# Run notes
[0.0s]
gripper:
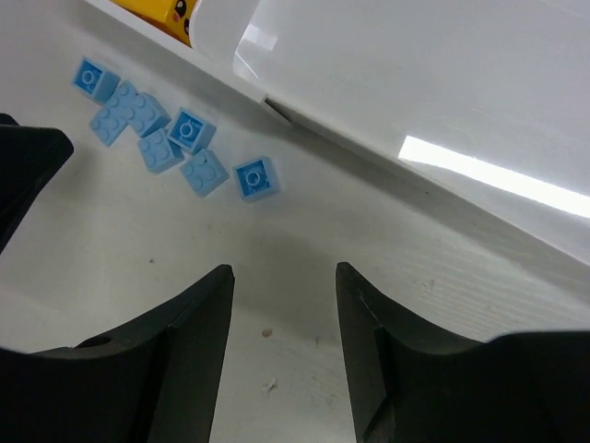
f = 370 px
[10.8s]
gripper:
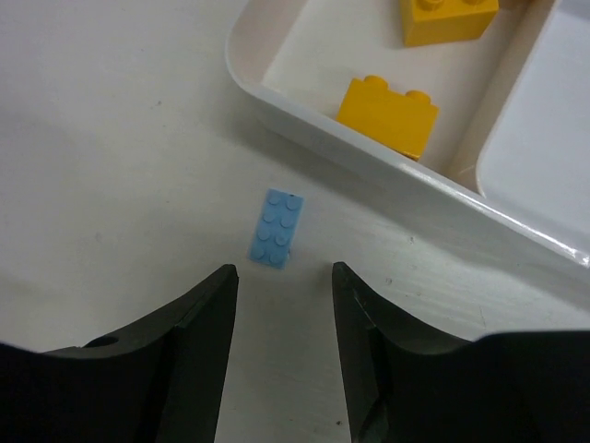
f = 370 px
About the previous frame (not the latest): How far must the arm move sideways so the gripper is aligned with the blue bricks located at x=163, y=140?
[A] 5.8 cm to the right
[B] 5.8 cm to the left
[B] 5.8 cm to the left
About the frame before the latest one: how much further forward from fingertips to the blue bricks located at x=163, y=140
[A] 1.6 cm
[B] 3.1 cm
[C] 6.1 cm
[C] 6.1 cm
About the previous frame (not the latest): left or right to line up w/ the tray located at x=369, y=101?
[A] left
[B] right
[B] right
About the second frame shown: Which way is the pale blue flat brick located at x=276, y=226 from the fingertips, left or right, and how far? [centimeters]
0.3 cm to the left.
